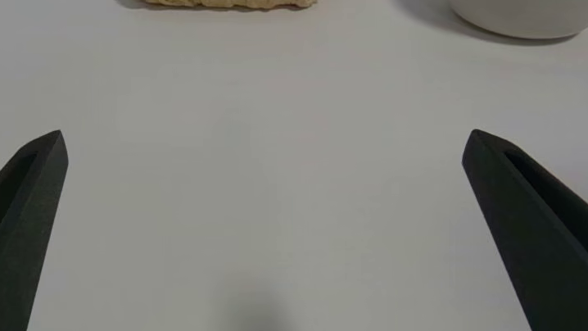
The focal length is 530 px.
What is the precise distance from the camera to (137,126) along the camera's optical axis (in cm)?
29.2

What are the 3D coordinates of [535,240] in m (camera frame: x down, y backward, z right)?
(0.013, -0.101, 0.043)

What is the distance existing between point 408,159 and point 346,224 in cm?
5.9

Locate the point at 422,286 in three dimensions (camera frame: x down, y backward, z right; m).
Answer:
(0.049, -0.226, 0.052)

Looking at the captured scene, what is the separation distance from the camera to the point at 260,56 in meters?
0.356

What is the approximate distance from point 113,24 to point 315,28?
15.0cm

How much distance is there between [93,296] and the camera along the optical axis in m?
0.208

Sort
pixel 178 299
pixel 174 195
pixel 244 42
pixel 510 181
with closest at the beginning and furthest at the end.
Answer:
pixel 510 181 < pixel 178 299 < pixel 174 195 < pixel 244 42

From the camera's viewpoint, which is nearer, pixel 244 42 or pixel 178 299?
pixel 178 299

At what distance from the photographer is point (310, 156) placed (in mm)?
283

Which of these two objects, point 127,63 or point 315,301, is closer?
point 315,301

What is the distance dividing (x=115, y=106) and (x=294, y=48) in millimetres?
130

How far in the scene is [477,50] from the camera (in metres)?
0.373

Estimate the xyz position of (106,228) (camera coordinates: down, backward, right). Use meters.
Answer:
(0.029, -0.235, -0.086)

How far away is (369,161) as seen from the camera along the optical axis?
11.13 inches

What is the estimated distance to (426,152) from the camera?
29.0 centimetres

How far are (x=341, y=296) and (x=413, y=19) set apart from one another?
255mm

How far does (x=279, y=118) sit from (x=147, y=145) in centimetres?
7.7

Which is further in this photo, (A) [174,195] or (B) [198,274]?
(A) [174,195]

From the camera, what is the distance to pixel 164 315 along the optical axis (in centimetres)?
20.5

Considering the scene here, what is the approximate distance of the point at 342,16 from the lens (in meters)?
0.404

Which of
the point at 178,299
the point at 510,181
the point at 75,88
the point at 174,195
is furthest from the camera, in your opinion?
the point at 75,88

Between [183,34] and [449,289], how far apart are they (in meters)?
0.251
